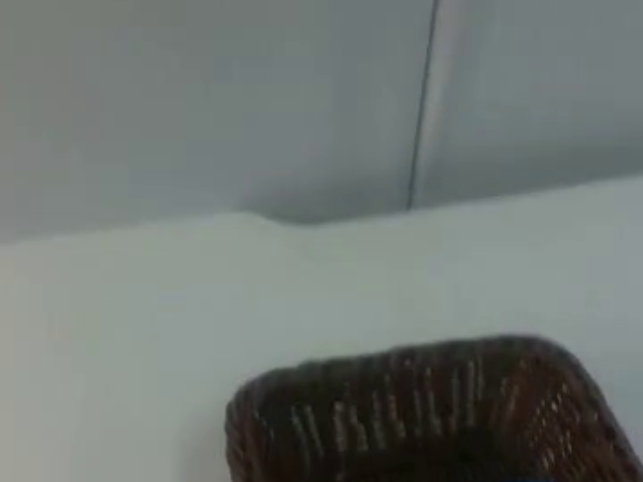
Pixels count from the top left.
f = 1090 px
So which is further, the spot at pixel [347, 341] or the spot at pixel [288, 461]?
The spot at pixel [347, 341], I'd say.
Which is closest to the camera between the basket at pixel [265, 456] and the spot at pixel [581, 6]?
Going with the basket at pixel [265, 456].
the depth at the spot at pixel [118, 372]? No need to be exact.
The camera is 65 cm from the spot at pixel [118, 372].
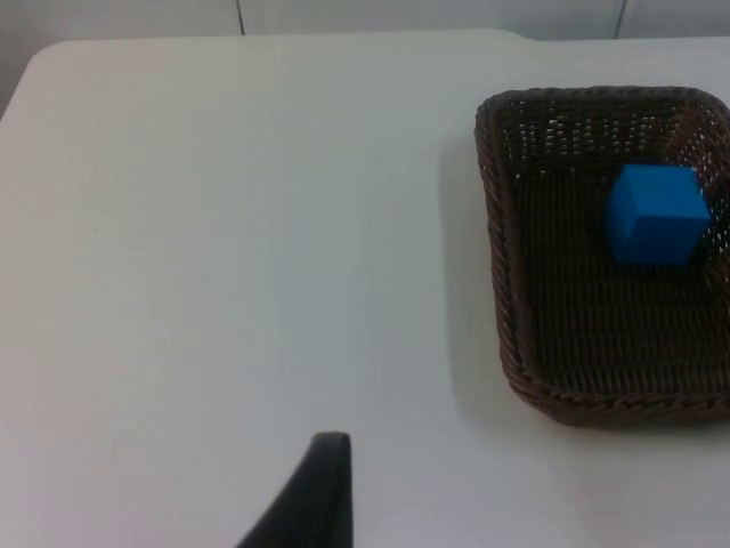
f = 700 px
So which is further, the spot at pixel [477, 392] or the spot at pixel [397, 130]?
The spot at pixel [397, 130], I'd say.
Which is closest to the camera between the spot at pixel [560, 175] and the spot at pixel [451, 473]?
Going with the spot at pixel [451, 473].
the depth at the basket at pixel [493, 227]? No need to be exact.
The camera is 47 cm from the basket at pixel [493, 227].
